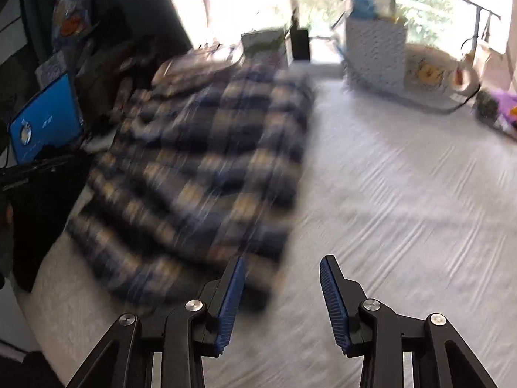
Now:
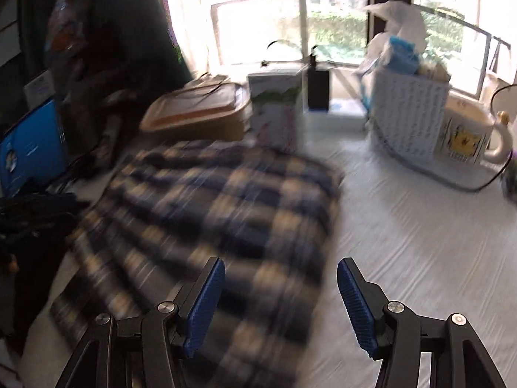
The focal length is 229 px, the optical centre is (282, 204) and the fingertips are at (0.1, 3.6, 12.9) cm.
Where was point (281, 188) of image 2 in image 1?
[271, 93]
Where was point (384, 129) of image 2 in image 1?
[356, 66]
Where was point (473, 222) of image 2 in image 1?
[444, 132]
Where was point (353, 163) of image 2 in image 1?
[332, 93]
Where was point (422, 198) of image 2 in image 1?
[392, 113]
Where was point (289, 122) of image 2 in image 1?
[275, 63]
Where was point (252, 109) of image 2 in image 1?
[245, 59]
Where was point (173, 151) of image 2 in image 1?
[175, 86]
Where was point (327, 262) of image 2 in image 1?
[306, 151]
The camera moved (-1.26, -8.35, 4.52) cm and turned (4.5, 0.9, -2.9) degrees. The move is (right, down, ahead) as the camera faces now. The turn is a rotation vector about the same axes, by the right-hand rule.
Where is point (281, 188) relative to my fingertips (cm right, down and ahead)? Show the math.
Match in image 1: (271, 93)
Lens distortion: too large to triangulate
Depth ≈ 20.1 cm
Right of the camera = (x − centre x) × depth ÷ focal length = (281 − 282) × 20.1 ÷ 229 = -0.1 cm
Down from the camera = (y − centre y) × depth ÷ focal length = (188 − 204) × 20.1 ÷ 229 = -1.4 cm
Offset = (right, down, depth) − fingertips = (-0.1, -1.4, 20.1) − (0.1, 3.6, 12.9) = (-0.2, -5.0, 7.2) cm
Would the fingertips close on that exact spot? no
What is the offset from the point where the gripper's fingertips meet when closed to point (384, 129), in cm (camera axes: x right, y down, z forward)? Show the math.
Match in image 1: (356, 66)
Lens distortion: too large to triangulate
Depth ≈ 25.3 cm
Right of the camera ≈ 12.8 cm
Down from the camera ≈ -9.3 cm
Offset = (right, down, depth) − fingertips = (12.8, -9.3, 25.3) − (0.1, 3.6, 12.9) = (12.7, -12.9, 12.4) cm
Would the fingertips close on that exact spot? no
